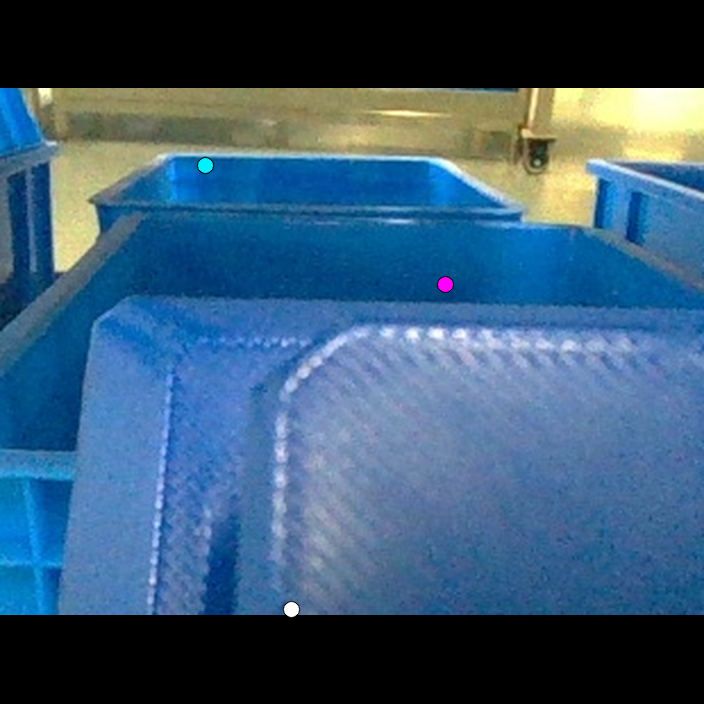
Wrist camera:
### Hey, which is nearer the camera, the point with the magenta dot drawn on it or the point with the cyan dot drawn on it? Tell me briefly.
Looks like the point with the magenta dot drawn on it.

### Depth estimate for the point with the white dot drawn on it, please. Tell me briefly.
Its depth is about 2.5 inches.

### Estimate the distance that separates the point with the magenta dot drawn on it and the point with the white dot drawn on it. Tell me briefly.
I'd say 23.8 inches.

